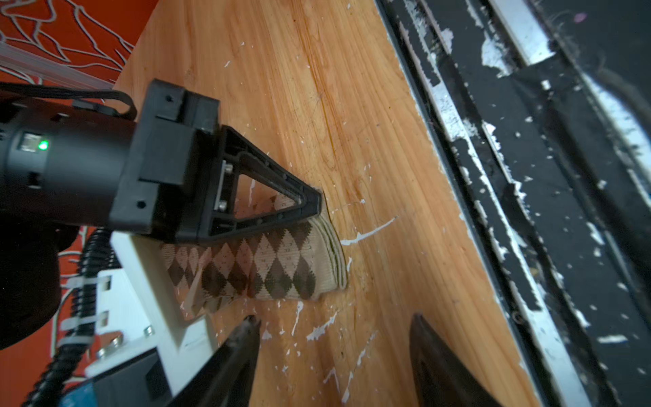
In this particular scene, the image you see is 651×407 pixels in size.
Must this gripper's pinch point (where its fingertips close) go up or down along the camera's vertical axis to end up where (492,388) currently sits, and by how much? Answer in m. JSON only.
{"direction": "down", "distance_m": 0.042}

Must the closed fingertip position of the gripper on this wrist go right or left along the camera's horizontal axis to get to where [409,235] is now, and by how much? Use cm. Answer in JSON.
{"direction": "right", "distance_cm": 5.1}

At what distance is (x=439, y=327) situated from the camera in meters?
0.13

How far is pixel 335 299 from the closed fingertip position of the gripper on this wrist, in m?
0.08

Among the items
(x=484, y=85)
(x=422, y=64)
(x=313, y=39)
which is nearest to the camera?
(x=484, y=85)

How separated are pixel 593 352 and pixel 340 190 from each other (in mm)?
151

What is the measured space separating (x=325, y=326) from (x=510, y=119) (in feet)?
0.58

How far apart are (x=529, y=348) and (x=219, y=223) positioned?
0.562 ft

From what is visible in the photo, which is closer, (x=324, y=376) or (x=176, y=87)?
(x=176, y=87)

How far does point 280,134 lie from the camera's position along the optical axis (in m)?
0.22

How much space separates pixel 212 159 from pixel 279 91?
0.420 ft

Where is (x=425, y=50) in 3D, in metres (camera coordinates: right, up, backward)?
(0.064, 0.092, -0.154)

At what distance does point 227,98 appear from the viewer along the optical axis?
0.28 metres

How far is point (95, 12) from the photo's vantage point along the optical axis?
50.5cm

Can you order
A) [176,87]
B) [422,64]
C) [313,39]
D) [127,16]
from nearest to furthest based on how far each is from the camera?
[176,87] → [422,64] → [313,39] → [127,16]

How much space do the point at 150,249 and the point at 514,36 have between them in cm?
22.1

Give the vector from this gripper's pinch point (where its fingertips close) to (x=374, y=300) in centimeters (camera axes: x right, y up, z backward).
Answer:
(3.1, -1.6, -6.2)

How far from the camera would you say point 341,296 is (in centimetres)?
17.0

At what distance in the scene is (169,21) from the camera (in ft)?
1.34

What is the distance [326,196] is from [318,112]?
0.07m

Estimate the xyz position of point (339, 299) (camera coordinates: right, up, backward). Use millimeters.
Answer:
(7, -72, -171)

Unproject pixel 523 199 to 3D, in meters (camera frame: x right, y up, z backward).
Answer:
(0.101, -0.002, -0.119)

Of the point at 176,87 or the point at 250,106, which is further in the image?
the point at 250,106

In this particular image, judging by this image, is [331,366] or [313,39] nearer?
[331,366]

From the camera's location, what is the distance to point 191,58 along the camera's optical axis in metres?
0.35

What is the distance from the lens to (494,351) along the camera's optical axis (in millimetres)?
118
